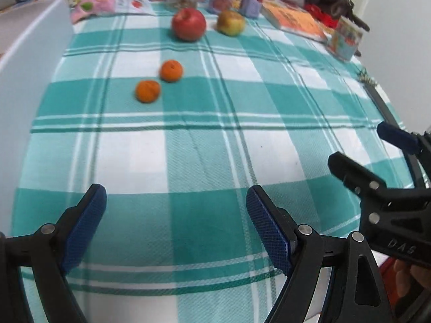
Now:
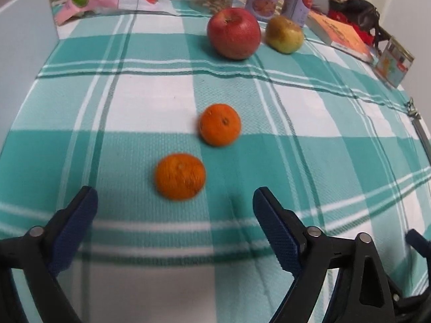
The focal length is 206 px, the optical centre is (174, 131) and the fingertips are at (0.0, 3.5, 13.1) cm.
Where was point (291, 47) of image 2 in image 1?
[233, 31]
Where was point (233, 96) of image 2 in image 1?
[183, 59]
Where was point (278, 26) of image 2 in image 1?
[223, 17]
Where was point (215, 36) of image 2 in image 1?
[176, 27]
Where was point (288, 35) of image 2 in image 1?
[231, 23]
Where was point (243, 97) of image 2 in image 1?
[190, 60]
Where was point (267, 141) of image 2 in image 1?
[201, 80]
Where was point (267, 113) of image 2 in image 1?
[205, 68]
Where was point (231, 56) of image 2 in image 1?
[186, 38]
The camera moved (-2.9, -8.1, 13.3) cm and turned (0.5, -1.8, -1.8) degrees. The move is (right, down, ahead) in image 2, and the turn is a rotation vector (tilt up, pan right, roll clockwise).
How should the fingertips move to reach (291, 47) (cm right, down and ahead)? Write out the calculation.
In image 1: (233, 31)
Lens distortion: too large to triangulate
Depth ≈ 25.3 cm
Right of the camera ≈ 17.4 cm
Down from the camera ≈ -12.6 cm
From the fingertips = (right, down, depth) − fingertips = (17.4, -12.6, 25.3) − (0.0, 3.5, 13.1) = (17.4, -16.1, 12.2) cm
Would the fingertips close on that exact spot? no
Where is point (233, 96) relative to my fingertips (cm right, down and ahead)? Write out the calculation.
In image 1: (183, 59)
Lens distortion: too large to triangulate
Depth ≈ 19.6 cm
Right of the camera ≈ 5.8 cm
Down from the camera ≈ -3.5 cm
From the fingertips = (right, down, depth) − fingertips = (5.8, -3.5, 19.6) − (0.0, 3.5, 13.1) = (5.8, -7.0, 6.5) cm
Would the fingertips close on that exact spot? no
